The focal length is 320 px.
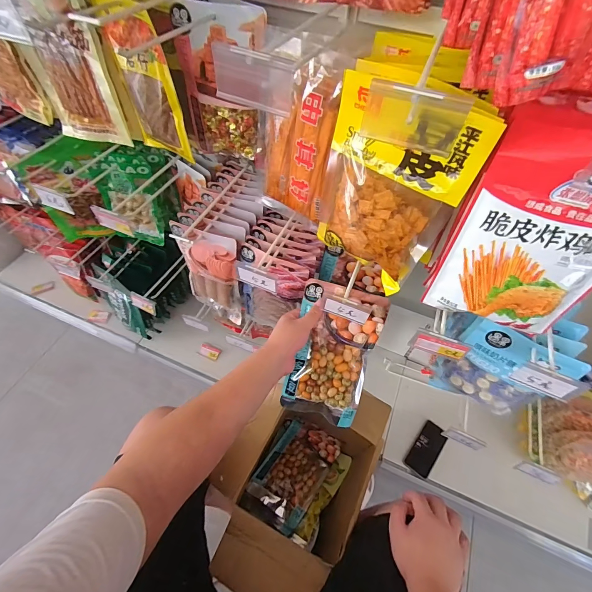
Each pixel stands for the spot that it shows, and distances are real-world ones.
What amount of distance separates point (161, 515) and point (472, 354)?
0.536m

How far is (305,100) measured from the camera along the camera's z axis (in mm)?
443

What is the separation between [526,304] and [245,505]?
69.5 cm

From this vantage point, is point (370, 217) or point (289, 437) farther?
point (289, 437)

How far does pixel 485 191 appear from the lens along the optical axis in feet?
1.121

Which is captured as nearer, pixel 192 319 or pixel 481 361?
pixel 481 361

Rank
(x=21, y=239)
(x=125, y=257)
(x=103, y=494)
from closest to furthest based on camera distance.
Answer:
(x=103, y=494), (x=125, y=257), (x=21, y=239)

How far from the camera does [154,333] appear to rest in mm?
1095

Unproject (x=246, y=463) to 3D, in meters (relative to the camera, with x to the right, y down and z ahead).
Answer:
(-0.098, 0.333, 0.640)

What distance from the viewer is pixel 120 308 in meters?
0.997

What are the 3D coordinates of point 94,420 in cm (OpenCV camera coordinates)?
(-69.4, 43.0, 111.2)

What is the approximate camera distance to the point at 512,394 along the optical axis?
60.0 cm

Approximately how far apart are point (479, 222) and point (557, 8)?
18.2 cm

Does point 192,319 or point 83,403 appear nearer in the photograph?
point 192,319

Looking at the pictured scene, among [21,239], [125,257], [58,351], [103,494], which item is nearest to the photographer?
[103,494]

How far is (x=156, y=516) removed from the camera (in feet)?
1.200

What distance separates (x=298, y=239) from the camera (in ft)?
2.156

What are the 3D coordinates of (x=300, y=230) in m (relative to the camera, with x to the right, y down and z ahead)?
(0.010, -0.136, 0.665)

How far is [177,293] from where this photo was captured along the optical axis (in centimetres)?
112.4

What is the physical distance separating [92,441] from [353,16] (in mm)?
1341

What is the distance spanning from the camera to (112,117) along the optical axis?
0.656 meters

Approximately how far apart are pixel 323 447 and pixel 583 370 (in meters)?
0.582

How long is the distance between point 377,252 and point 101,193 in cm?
72.3
